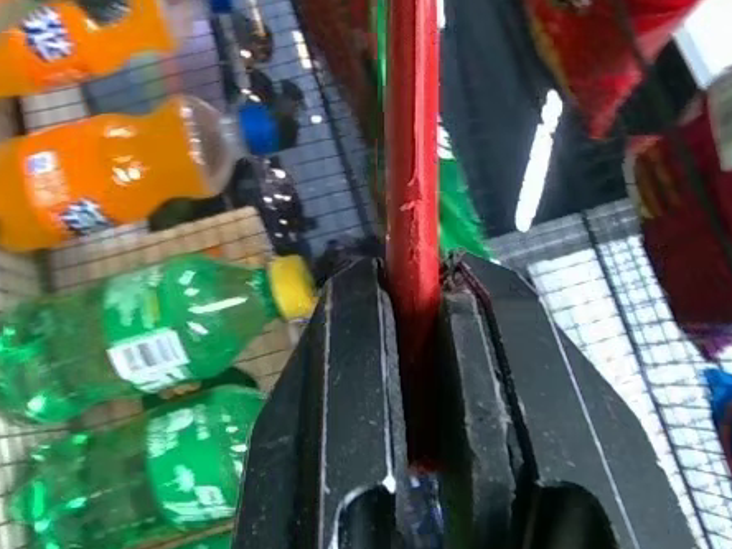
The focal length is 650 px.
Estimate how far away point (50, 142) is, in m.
0.336
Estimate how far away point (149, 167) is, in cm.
34.1
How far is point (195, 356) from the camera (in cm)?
29.6
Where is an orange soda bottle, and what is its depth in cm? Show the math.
Position in the image: (51, 185)
Endpoints: (111, 114), (141, 220)
Apparent size = √((141 - 111)² + (220 - 114)²) = 110 px
Real size ≈ 5.9 cm
Distance from the camera = focal length × real size / apparent size = 650 × 5.9 / 110 = 34.9 cm
